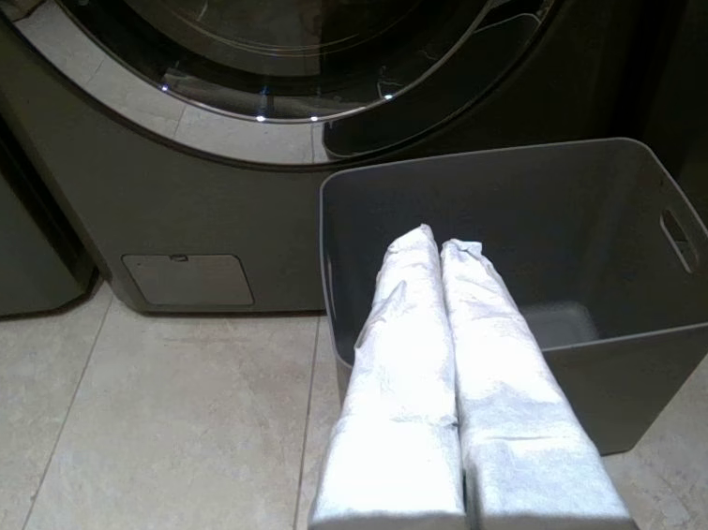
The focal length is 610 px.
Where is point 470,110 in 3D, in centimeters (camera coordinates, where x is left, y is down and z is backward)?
(-12.2, -16.3, -64.6)

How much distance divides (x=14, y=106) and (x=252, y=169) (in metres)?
0.252

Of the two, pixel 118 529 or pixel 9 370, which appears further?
pixel 9 370

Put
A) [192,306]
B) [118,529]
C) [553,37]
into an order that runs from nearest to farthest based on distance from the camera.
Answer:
1. [553,37]
2. [118,529]
3. [192,306]

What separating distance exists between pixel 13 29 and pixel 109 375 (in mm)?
497

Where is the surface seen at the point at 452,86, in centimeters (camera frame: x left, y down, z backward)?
(-9.9, -18.0, -62.3)

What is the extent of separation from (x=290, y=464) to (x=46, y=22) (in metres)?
0.557

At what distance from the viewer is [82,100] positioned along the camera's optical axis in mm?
645

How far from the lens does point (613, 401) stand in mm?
614

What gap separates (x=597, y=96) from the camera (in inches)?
25.83

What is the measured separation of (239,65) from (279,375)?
1.426 ft

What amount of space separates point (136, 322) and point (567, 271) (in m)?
0.649

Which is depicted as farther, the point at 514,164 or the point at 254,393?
the point at 254,393

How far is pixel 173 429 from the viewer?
0.835m

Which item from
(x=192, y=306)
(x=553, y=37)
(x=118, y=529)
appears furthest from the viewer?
(x=192, y=306)

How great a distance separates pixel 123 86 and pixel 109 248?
0.279m

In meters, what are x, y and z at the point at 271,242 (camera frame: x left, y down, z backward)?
(0.107, -0.028, -0.804)

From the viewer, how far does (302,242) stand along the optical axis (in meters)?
0.803

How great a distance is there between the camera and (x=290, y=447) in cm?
80.0

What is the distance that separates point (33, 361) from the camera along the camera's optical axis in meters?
0.934

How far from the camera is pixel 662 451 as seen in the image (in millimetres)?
744

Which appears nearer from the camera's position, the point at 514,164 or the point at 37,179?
the point at 514,164

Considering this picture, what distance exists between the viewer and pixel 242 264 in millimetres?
840
